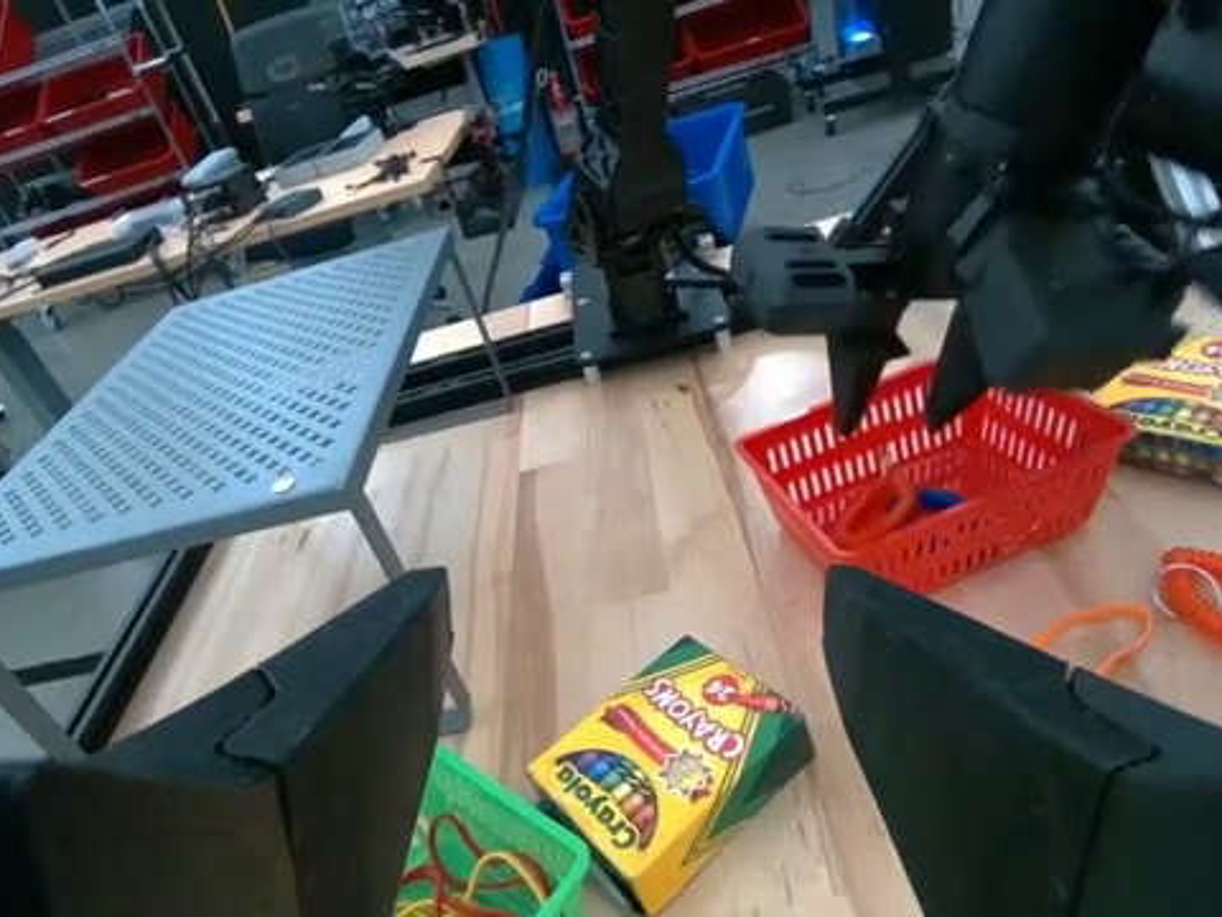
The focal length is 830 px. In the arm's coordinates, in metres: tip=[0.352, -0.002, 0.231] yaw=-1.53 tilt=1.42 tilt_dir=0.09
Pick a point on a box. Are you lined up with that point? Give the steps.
Box: pixel (665, 773)
Where the gripper would land if it went straight down: below the image
Gap right in the image ≈ -0.035 m
Gap up in the image ≈ 0.142 m
Image right, in the arm's axes = (cos(yaw), sin(yaw)) = (cos(-1.53), sin(-1.53)) = (0.041, -0.999)
Image up, in the arm's axes = (-sin(yaw), cos(yaw)) = (0.999, 0.041)
Move = gap right * image right + gap up * image up = -0.035 * (0.041, -0.999) + 0.142 * (0.999, 0.041) = (0.140, 0.041) m
Target = tip + move = (0.352, -0.002) + (0.140, 0.041) = (0.492, 0.039) m
Distance to move = sqrt(0.140^2 + 0.041^2) = 0.146 m
Lined up (within 0.02 m)? 0.146 >= 0.02, so no
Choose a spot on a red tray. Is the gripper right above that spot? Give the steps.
Red tray: pixel (1032, 482)
Where the gripper would land if it went straight down: below the image
Gap right in the image ≈ 0.149 m
Gap up in the image ≈ 0.228 m
Image right, in the arm's axes = (cos(yaw), sin(yaw)) = (cos(-1.53), sin(-1.53)) = (0.041, -0.999)
Image up, in the arm's axes = (-sin(yaw), cos(yaw)) = (0.999, 0.041)
Move = gap right * image right + gap up * image up = 0.149 * (0.041, -0.999) + 0.228 * (0.999, 0.041) = (0.234, -0.140) m
Target = tip + move = (0.352, -0.002) + (0.234, -0.140) = (0.586, -0.142) m
Distance to move = sqrt(0.234^2 + (-0.140)^2) = 0.273 m
Lined up (within 0.02 m)? 0.273 >= 0.02, so no
